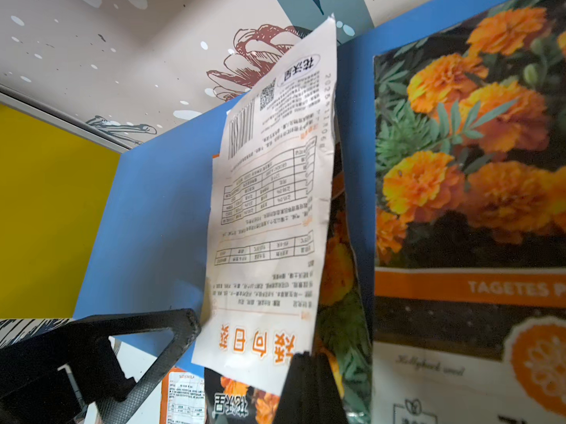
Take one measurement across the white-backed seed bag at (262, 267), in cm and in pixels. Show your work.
True span ≈ 18.1 cm
Edges: (250, 385), (285, 53)
Span in the image = √((285 − 250)² + (385 − 53)²) = 334 px
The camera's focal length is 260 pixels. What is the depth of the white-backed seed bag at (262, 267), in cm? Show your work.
Depth = focal length × true span ÷ span in the image = 260 × 18.1 ÷ 334 = 14.1 cm
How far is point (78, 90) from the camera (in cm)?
47.6
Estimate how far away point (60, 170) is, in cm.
31.1
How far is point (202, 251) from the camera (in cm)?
19.6
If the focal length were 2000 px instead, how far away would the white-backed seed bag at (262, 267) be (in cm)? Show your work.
Depth = focal length × true span ÷ span in the image = 2000 × 18.1 ÷ 334 = 108.4 cm
